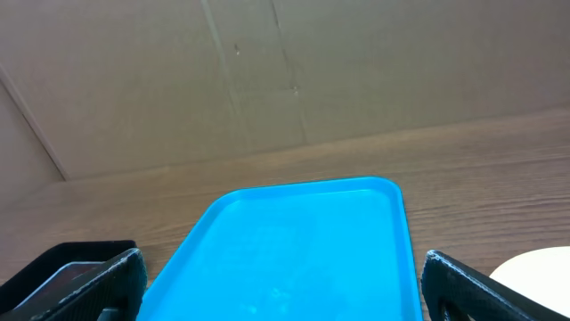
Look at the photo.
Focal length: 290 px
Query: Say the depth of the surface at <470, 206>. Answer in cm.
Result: 34.7
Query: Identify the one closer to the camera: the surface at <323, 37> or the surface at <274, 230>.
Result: surface at <274, 230>
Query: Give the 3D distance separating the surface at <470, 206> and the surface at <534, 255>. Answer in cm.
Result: 10.2
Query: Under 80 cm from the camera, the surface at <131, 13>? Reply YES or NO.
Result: YES
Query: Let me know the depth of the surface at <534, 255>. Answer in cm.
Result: 25.0
